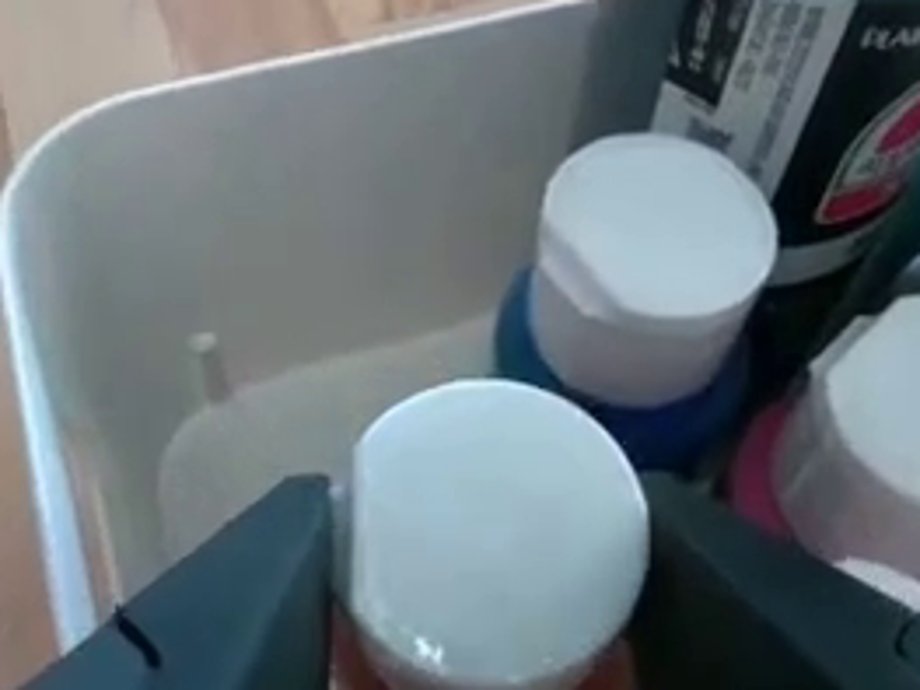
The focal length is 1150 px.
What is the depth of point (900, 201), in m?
0.16
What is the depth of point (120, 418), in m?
0.20
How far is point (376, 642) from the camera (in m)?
0.09
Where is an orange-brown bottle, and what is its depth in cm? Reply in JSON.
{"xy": [494, 530], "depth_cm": 9.6}
